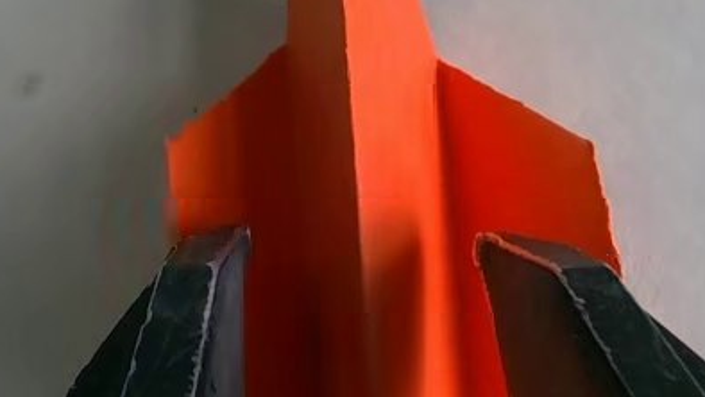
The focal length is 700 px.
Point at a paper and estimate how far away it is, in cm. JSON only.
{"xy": [365, 160], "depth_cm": 9.5}
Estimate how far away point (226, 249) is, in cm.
8.6
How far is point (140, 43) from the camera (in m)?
0.150
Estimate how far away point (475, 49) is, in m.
0.149
